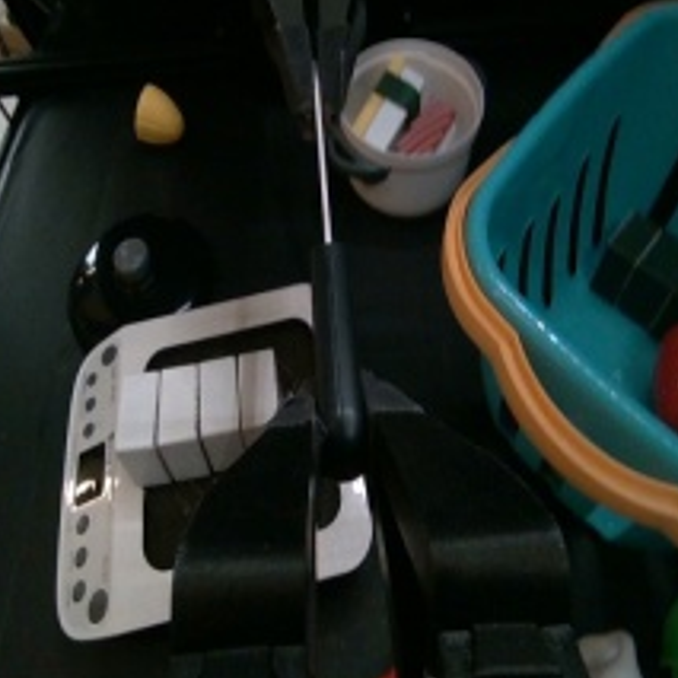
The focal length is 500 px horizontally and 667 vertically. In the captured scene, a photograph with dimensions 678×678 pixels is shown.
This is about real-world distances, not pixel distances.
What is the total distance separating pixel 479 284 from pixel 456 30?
0.33 m

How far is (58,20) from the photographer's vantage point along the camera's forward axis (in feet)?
1.72

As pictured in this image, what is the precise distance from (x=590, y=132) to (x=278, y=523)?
0.30 meters

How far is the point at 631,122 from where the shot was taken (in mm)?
336

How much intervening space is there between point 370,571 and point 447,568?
0.745ft

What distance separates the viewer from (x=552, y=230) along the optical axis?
0.33 m

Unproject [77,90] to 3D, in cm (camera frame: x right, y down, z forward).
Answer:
(-26.1, -18.7, 48.6)

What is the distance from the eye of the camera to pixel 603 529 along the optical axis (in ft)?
0.93

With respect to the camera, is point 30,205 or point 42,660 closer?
point 42,660

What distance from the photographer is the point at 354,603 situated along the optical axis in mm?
280

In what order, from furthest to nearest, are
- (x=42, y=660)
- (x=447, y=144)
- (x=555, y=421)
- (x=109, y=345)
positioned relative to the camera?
1. (x=447, y=144)
2. (x=109, y=345)
3. (x=42, y=660)
4. (x=555, y=421)

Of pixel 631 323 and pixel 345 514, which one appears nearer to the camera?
pixel 345 514

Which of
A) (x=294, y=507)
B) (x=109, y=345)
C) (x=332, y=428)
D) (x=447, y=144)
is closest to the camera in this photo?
(x=294, y=507)

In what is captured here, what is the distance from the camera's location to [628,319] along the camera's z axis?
0.36 m

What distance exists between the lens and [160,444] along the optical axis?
25.5cm

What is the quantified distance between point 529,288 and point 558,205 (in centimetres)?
4.2

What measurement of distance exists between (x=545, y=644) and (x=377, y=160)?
1.050ft

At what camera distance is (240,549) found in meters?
0.07

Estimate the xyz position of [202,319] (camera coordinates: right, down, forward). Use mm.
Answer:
(-92, -10, 332)

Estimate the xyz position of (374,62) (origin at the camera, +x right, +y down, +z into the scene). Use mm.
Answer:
(28, -169, 408)

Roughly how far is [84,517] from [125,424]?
0.185 ft

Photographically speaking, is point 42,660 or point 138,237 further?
point 138,237

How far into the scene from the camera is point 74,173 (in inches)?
17.31
